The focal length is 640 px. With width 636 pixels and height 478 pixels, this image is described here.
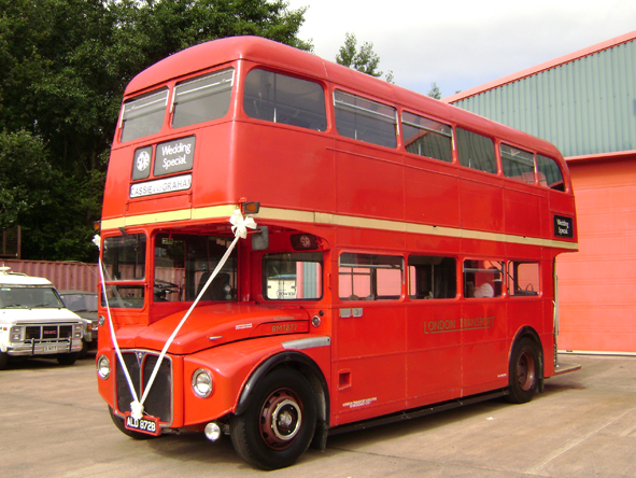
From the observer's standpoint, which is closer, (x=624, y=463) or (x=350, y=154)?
(x=624, y=463)

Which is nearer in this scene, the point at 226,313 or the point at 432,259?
the point at 226,313

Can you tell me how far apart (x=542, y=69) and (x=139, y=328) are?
14702 millimetres

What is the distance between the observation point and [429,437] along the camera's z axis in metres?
7.79

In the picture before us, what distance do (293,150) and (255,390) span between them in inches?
99.1

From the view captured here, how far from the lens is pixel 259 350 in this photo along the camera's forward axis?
6.24 m

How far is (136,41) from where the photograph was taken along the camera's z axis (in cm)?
2697

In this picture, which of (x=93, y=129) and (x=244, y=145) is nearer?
(x=244, y=145)

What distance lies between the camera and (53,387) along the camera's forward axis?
12218mm

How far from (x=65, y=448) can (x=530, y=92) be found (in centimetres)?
1541

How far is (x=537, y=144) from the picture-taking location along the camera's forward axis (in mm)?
11561

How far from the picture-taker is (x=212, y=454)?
6.90m

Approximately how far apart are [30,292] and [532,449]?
1322 centimetres

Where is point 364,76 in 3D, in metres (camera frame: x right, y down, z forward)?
(0.58, -2.03, 8.05)

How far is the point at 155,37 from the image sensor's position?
2777 cm

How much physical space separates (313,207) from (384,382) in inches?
93.0

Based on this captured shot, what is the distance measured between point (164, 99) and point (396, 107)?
9.81ft

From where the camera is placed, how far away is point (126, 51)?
89.0 feet

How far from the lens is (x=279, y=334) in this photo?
681cm

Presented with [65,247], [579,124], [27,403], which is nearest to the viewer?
[27,403]

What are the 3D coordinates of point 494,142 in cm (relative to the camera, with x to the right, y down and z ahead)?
(283, -154, 1030)

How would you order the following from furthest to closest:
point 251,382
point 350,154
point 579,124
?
1. point 579,124
2. point 350,154
3. point 251,382

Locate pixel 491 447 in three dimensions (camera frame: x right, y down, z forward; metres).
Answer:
(1.95, 2.34, 7.19)
